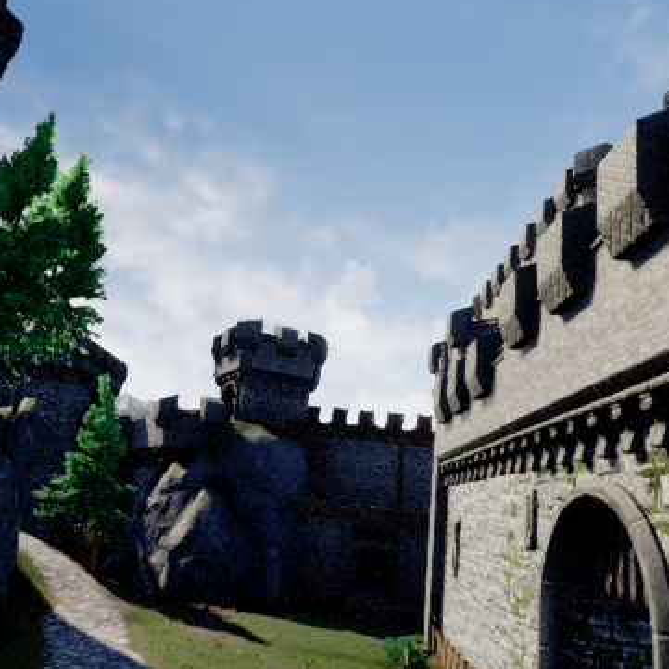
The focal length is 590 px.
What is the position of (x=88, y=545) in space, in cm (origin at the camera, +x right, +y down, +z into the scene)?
(-1265, 1089, 2786)

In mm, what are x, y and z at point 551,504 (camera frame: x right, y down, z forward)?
(5002, 4156, 14821)

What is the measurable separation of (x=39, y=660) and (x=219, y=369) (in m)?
28.2

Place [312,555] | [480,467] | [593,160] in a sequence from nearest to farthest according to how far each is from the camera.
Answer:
[480,467] → [593,160] → [312,555]

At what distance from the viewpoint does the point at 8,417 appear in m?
22.7

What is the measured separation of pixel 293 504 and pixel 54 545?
14016 millimetres

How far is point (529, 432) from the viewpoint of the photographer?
15.7 meters

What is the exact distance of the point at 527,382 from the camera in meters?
16.1

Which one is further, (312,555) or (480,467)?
(312,555)

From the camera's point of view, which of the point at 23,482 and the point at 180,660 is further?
the point at 23,482

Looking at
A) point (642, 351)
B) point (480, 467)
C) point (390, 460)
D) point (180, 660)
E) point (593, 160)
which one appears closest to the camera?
point (642, 351)

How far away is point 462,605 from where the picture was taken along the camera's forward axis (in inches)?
870

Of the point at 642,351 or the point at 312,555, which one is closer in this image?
the point at 642,351

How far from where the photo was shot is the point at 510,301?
54.0 ft

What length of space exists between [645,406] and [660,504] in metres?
1.59

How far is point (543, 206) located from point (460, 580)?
71.8 feet

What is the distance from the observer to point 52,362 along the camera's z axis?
47108mm

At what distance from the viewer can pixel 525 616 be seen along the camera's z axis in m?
15.6

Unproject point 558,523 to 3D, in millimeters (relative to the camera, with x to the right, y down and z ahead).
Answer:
(4809, 4267, 13749)

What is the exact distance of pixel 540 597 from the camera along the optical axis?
14128 millimetres

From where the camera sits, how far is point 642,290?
10.8 m

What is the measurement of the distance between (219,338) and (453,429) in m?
24.1

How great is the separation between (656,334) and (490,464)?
10.8m
